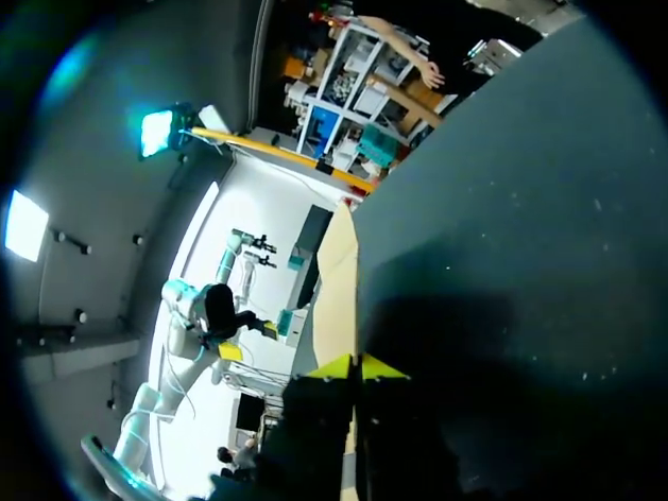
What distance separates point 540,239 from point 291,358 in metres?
3.24

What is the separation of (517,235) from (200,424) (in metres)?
4.00

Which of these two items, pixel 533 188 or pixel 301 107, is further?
pixel 301 107

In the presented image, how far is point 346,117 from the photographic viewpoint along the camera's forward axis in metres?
2.41

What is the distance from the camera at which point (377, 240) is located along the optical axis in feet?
1.28

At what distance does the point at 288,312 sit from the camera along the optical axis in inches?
109.28

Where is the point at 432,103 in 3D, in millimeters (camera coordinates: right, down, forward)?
(971, -1563, 1775)

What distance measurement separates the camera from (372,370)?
81 millimetres

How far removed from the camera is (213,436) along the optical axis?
2.14 meters

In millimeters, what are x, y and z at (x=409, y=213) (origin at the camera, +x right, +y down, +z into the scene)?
(106, -53, 301)

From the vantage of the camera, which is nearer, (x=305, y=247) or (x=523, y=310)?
(x=523, y=310)

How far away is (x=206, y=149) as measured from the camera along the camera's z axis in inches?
120.95

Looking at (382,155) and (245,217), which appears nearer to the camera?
(382,155)

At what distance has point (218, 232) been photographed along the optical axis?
3.11 meters

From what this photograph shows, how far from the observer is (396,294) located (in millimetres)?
249

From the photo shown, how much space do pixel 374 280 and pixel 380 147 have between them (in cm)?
244.6

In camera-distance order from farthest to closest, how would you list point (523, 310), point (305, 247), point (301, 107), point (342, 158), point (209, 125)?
point (342, 158)
point (301, 107)
point (305, 247)
point (209, 125)
point (523, 310)

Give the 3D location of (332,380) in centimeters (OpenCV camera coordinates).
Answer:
(-0.1, 4.9, 7.3)

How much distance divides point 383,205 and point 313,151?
11.070 ft

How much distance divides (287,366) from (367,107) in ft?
11.63

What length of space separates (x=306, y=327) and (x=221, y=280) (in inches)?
32.49

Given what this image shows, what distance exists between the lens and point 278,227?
3.32 metres

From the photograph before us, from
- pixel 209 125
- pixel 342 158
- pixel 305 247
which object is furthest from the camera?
pixel 342 158
